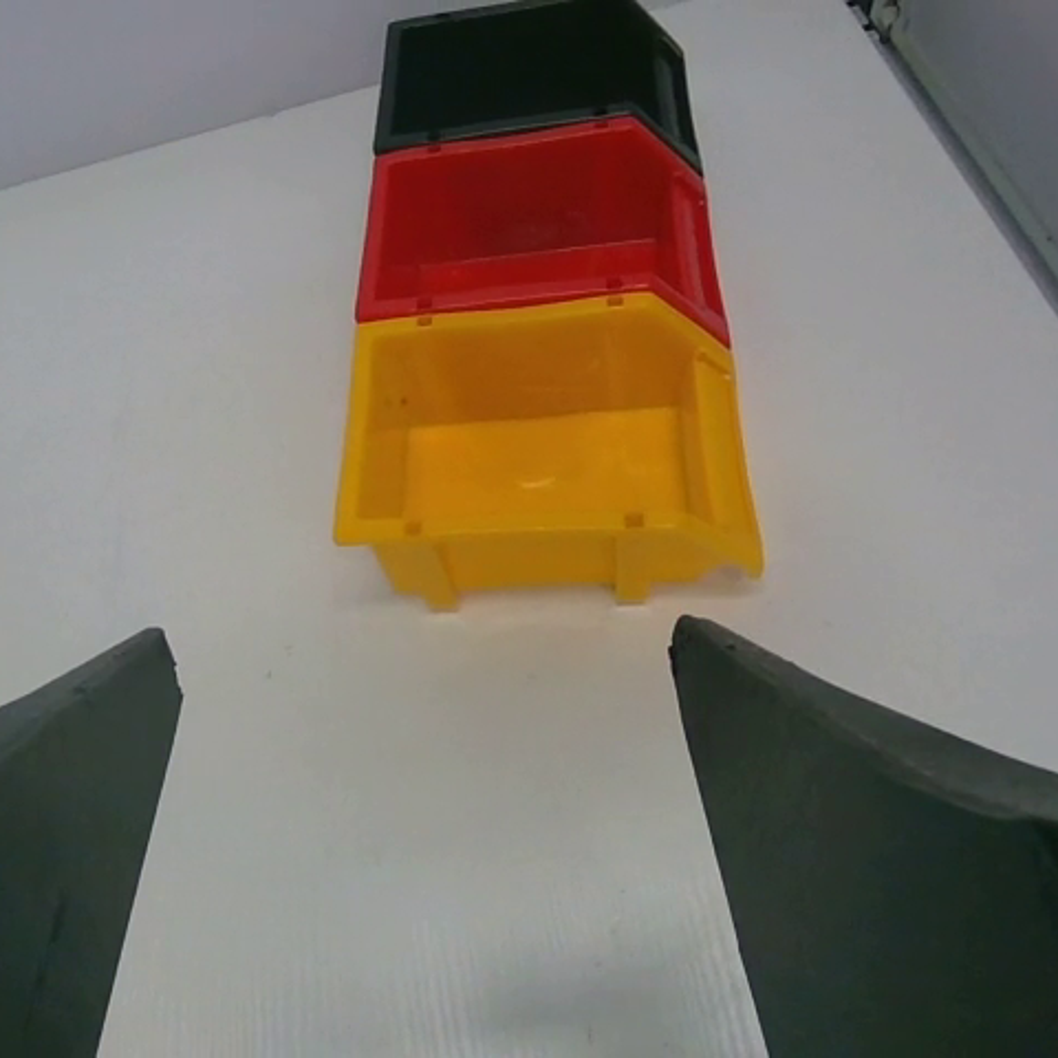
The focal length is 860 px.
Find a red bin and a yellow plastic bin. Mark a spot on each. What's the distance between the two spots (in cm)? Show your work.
Red bin: at (574, 210), depth ≈ 48.4 cm
Yellow plastic bin: at (545, 441), depth ≈ 44.6 cm
Gap in the image plane ≈ 13.7 cm
Depth gap = 48.4 - 44.6 = 3.8 cm
Total distance = √(gap in the image plane² + depth gap²) = √(13.7² + 3.8²) = 14.2 cm
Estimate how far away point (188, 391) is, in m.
0.513
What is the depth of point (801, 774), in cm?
10.0
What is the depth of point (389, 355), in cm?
41.2
